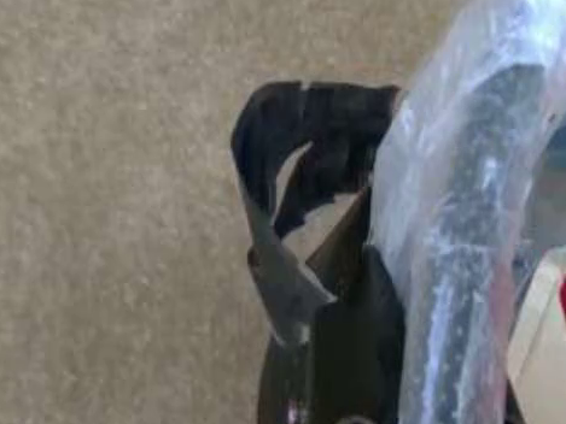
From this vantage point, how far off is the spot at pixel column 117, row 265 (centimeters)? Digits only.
41.9
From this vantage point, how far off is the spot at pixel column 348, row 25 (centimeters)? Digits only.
51.6
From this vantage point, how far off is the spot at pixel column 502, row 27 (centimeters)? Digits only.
11.2
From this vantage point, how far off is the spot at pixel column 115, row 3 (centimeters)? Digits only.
49.0
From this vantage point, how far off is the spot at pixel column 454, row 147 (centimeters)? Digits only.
10.6
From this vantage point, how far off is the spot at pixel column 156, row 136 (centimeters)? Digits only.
45.6
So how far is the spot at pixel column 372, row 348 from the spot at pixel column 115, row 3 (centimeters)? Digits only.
42.2
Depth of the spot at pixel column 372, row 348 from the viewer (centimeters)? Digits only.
12.2
